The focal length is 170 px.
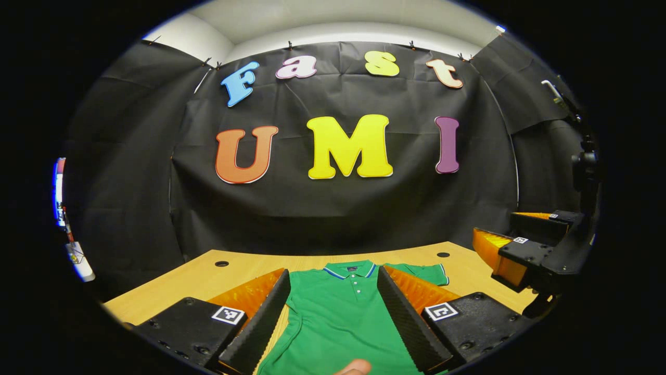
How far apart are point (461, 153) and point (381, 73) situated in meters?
0.576

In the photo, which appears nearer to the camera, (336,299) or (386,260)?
(336,299)

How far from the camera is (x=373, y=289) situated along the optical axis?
0.335 meters

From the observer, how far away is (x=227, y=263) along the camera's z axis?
0.457 meters

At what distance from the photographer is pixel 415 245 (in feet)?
2.099

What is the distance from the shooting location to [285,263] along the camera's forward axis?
0.522 meters

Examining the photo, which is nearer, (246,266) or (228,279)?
(228,279)

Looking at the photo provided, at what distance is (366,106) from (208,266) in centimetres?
92.4

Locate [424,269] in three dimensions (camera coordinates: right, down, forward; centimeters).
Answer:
(28.0, 27.5, 39.8)

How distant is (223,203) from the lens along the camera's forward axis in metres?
0.612

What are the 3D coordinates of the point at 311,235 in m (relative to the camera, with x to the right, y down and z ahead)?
(-0.084, 0.202, 0.629)

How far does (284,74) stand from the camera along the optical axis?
0.606 metres

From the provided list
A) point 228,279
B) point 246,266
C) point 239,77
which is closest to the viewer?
point 228,279

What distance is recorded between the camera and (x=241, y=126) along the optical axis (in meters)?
0.622

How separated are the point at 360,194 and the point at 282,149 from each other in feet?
1.199

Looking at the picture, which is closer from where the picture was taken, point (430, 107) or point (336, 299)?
point (336, 299)

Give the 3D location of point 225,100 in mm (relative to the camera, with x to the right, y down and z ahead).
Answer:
(-560, -527, 613)

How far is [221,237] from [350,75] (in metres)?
1.040

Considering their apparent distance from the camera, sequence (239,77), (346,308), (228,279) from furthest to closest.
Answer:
(239,77), (228,279), (346,308)

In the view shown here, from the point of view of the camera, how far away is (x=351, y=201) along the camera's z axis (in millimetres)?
625

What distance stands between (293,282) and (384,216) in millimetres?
435

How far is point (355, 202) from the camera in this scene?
2.050ft

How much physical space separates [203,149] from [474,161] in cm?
129.4
